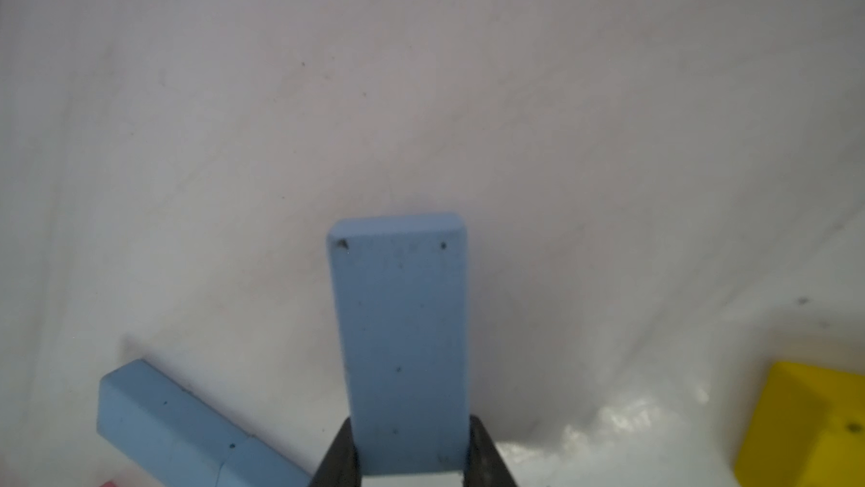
From the camera's view, which side of the gripper, right or left, is opposite the side the big yellow block located at x=779, y=463 is on? Return JSON.
Answer: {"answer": "left"}
With equal real widths, which would appear wider in the image: the light blue oblong block located at x=422, y=447 or the small light-blue oblong matte block located at x=158, y=423? Return JSON.
Answer: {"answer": "the light blue oblong block"}
To bring the small light-blue oblong matte block located at x=158, y=423 within the gripper's grasp, should the gripper travel toward the camera image's right side? Return JSON.
Answer: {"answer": "no"}
Is less or more of the small light-blue oblong matte block located at x=158, y=423 found on the photo's right half than on its left half? Return JSON.
Answer: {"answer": "less"}
Which piece, left or right, would the light blue oblong block located at x=422, y=447 land in if the picture were sliced top to bottom at a point between the big yellow block located at x=779, y=463 and the light blue oblong block located at x=422, y=447? Return JSON.
Answer: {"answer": "left"}
If the camera fired its flash, would the light blue oblong block located at x=422, y=447 catch more of that light than the small light-blue oblong matte block located at x=158, y=423? Return JSON.
Answer: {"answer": "yes"}
